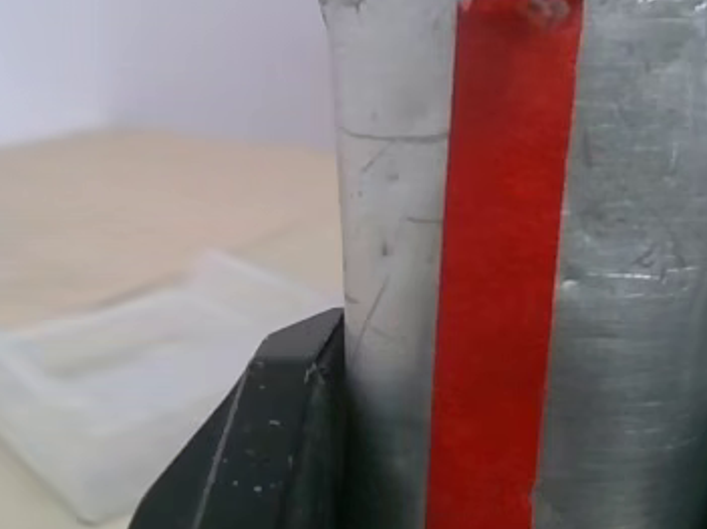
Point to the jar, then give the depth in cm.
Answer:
(536, 208), 6.2 cm

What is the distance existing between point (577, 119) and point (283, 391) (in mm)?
37

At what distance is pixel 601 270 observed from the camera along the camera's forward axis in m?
0.063

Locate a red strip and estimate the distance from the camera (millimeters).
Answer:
(496, 371), 64 millimeters

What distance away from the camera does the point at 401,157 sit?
6.7 centimetres

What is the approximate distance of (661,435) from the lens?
67mm

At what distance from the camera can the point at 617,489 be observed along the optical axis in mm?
67

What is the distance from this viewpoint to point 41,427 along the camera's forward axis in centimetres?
23.5

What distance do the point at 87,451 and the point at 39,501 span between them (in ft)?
0.117

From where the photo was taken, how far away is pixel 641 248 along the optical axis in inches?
2.46

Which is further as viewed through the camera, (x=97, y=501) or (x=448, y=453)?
(x=97, y=501)

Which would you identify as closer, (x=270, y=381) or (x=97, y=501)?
(x=270, y=381)

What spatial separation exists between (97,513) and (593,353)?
0.634 feet

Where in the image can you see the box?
[111, 379]

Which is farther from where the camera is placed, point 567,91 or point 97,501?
point 97,501

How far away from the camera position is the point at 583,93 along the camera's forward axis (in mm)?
60

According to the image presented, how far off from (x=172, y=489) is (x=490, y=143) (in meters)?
0.039

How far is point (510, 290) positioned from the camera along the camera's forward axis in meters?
0.063

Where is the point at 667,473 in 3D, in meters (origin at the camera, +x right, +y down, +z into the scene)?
(0.028, 0.019, 0.068)

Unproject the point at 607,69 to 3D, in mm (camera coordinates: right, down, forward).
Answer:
(20, -15, 60)
